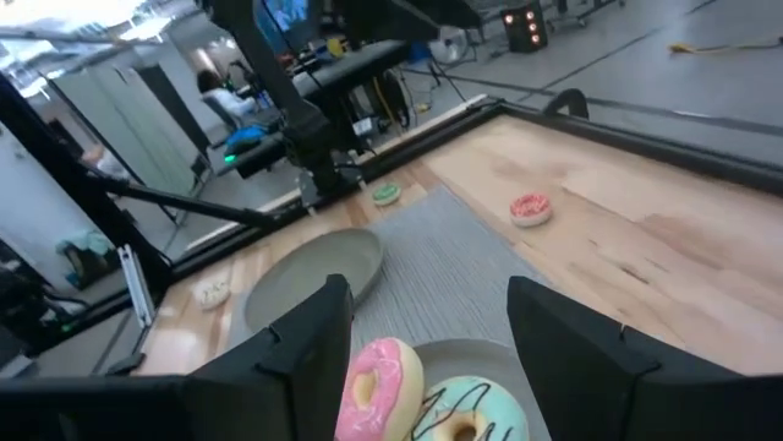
- the grey-green plate at <344, 252> L-R distance from jaws (centimeters; count left as positive): +8
- the pink donut at <384, 379> alignment move from the gripper's centerline (centimeters; positive means left and up): [+2, -14]
